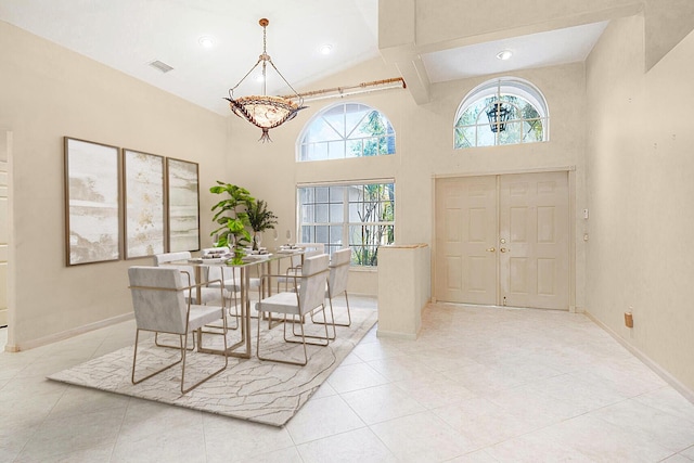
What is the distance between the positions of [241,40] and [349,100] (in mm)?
1907

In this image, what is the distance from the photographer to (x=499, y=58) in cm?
454

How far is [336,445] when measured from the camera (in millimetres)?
1978

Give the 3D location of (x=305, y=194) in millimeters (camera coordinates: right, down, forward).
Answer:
(-727, -642, 6262)

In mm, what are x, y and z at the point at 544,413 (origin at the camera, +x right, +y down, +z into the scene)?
(1253, 1153, 2277)

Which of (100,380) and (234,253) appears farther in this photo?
(234,253)

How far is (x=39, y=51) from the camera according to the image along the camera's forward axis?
3641 millimetres

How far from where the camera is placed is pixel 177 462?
6.01 ft

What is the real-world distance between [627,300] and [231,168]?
19.3 ft

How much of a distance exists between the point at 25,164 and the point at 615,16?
5482mm

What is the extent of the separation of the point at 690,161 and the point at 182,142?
5723 millimetres

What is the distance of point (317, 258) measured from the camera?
10.5 ft

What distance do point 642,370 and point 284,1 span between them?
194 inches

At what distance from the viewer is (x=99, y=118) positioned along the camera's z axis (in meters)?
4.24

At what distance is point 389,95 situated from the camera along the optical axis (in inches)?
220

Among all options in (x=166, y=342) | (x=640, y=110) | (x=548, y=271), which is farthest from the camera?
(x=548, y=271)

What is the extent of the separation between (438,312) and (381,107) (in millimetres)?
3226

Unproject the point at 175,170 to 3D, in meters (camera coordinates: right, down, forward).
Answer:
(-2.52, -0.89, 5.28)

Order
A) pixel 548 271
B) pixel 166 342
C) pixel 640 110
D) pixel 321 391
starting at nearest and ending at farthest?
pixel 321 391 → pixel 640 110 → pixel 166 342 → pixel 548 271

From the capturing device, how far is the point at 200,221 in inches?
228

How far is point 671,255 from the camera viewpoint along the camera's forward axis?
2605mm

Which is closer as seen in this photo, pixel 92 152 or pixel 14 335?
pixel 14 335

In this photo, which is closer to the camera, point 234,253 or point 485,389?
point 485,389
